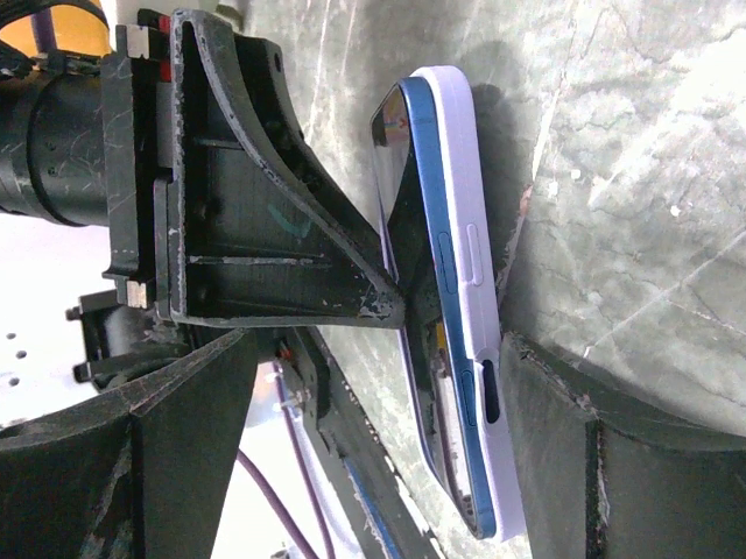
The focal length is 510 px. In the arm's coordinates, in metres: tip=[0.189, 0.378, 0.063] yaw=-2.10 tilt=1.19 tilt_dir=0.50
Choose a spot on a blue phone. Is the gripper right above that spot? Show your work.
Blue phone: at (417, 247)
Where the gripper would land: (440, 327)
Gap right in the image ≈ -0.020 m
Gap up in the image ≈ 0.020 m
Image right, in the arm's axes = (cos(yaw), sin(yaw)) = (cos(-2.10), sin(-2.10)) = (-0.505, -0.863)
Image up, in the arm's axes = (-sin(yaw), cos(yaw)) = (0.863, -0.505)
Move = gap right × image right + gap up × image up = -0.020 × (-0.505, -0.863) + 0.020 × (0.863, -0.505) = (0.027, 0.007) m
New position = tip + move = (0.189, 0.378) + (0.027, 0.007) = (0.216, 0.385) m
Length of the move = √(0.027² + 0.007²) = 0.028 m
Lined up (within 0.02 m)? 0.028 ≥ 0.02, so no
